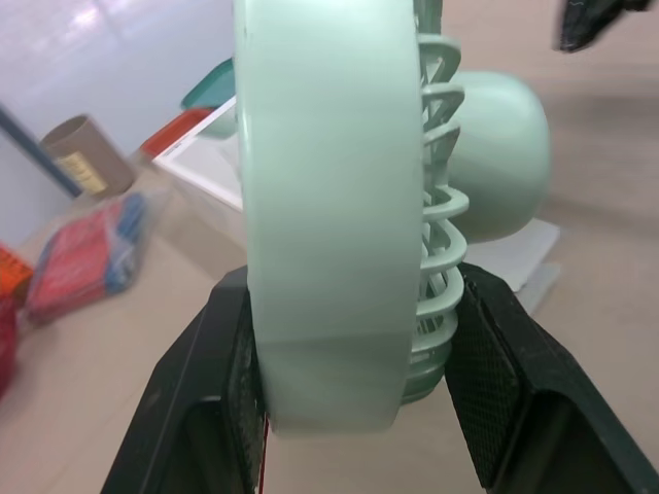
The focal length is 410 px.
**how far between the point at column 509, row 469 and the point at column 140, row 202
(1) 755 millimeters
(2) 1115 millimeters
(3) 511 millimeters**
(3)

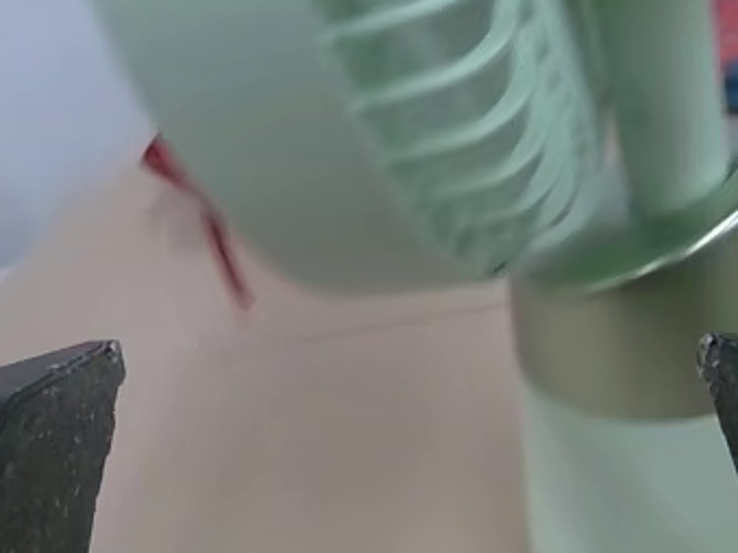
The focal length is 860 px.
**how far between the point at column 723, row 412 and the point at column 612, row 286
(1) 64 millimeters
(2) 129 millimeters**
(1)

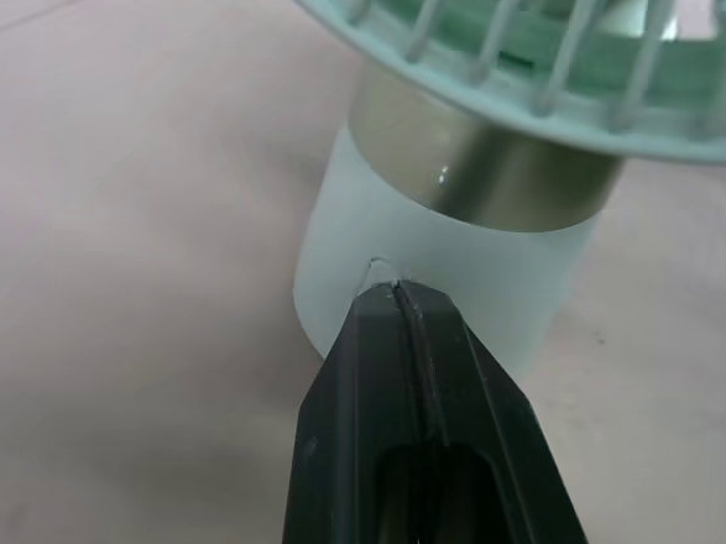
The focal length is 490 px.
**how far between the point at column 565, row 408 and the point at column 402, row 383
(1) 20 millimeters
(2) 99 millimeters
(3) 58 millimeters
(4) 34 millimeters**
(2)

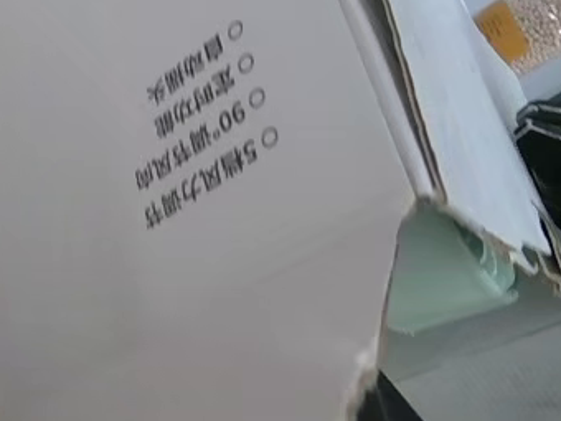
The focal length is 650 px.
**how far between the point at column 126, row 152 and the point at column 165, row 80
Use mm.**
12 millimeters

